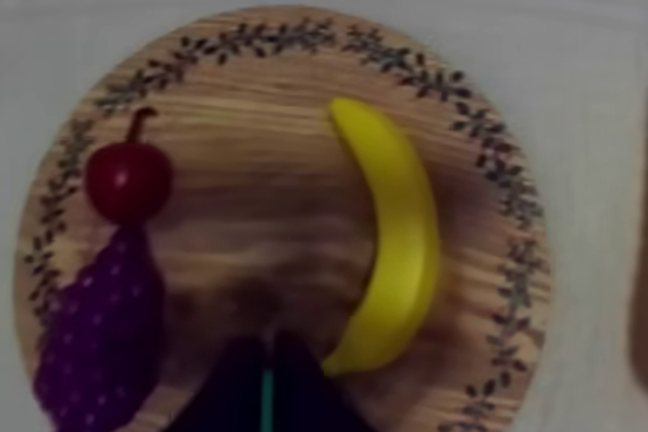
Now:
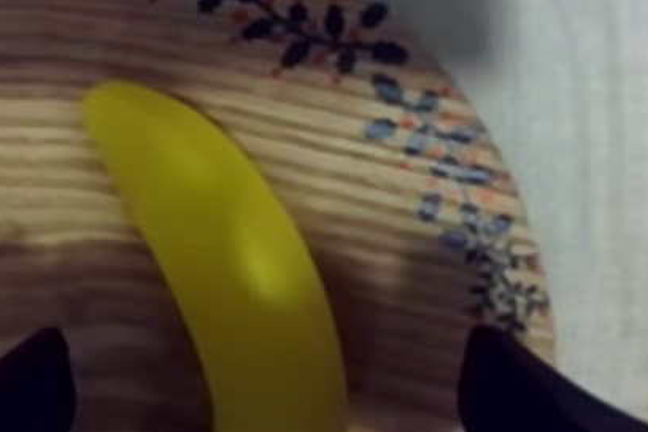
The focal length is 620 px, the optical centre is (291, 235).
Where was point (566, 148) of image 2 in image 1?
[555, 144]
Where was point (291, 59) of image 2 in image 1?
[421, 94]
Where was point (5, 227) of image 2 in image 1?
[279, 165]
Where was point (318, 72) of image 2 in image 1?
[432, 100]
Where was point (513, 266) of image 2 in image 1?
[522, 190]
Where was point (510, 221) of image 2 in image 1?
[520, 169]
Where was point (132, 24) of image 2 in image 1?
[351, 76]
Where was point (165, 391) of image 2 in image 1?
[351, 251]
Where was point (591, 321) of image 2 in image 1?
[577, 236]
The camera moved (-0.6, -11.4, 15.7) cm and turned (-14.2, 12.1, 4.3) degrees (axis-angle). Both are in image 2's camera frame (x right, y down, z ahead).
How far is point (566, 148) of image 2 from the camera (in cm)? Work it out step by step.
In image 1: (555, 144)
Lens distortion: too large to triangulate
Depth ≈ 16.1 cm
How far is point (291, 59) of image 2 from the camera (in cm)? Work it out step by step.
In image 1: (421, 94)
Lens distortion: small
With the camera's turn undone = (421, 94) rotated by (14.2, -12.1, -4.3) degrees = (276, -82)
Parallax in y = -82 - 59 = -141 px
Pixels from centre = -82 - 235 = -317 px
Depth = (focal length · move down - pixels from centre · move ahead) / parallax = (620 · (-11.4) - (-317) · 15.7) / (-141) = (-7068 - (-4976.9)) / (-141) = -2091.1 / (-141) = 14.8 cm
